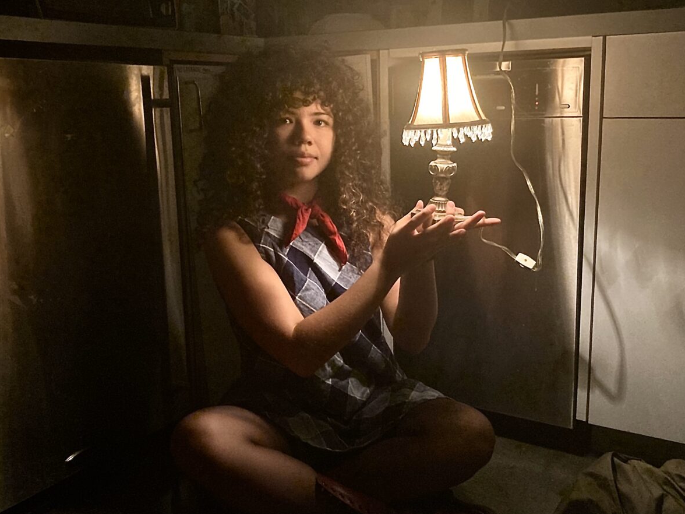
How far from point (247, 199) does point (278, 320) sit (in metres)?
0.22

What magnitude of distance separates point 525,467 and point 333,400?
50cm

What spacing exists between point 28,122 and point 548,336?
1080 millimetres

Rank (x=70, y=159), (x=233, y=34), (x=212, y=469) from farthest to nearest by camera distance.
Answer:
(x=233, y=34), (x=70, y=159), (x=212, y=469)

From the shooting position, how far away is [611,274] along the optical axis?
1.28m

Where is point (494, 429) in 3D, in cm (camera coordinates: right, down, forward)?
(35, 40, 151)

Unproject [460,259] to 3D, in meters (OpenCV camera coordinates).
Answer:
(0.26, 0.01, 1.43)

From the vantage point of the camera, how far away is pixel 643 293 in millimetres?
1265

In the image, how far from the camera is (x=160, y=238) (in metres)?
1.41

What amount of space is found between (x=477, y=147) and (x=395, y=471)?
2.18 feet

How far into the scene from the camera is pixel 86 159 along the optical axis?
1.24m

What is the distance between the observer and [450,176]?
1.01 metres

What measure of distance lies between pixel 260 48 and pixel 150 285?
592 mm

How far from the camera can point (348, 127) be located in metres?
1.15

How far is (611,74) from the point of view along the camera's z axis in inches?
47.4

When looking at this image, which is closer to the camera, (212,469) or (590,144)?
(212,469)

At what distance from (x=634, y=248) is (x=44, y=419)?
1.17 metres

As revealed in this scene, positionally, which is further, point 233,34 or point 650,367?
point 233,34

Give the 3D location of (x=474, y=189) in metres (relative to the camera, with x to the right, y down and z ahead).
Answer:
(0.28, -0.14, 1.36)

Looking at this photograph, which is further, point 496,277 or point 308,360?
point 496,277

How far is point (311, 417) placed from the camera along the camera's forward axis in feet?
3.66

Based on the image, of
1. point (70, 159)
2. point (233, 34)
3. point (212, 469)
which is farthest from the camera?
point (233, 34)

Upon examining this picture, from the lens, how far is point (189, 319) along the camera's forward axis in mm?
1464
